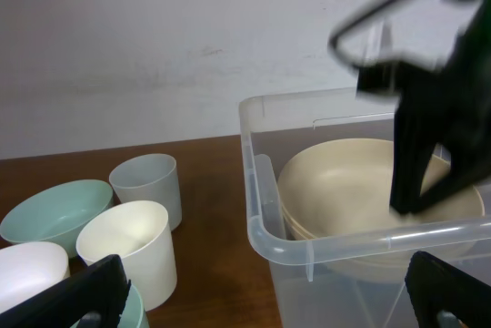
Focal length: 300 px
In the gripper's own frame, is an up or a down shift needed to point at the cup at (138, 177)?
down
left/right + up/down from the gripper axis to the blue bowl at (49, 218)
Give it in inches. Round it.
12 inches left, 7 inches down
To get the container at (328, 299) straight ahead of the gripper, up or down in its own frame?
down
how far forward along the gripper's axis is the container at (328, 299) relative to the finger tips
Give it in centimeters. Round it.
7 centimeters
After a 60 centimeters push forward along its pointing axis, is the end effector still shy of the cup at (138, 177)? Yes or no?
no
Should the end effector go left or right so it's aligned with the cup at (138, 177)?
left
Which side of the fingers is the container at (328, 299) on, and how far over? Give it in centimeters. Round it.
4 centimeters right
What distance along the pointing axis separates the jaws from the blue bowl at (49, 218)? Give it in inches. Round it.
10 inches
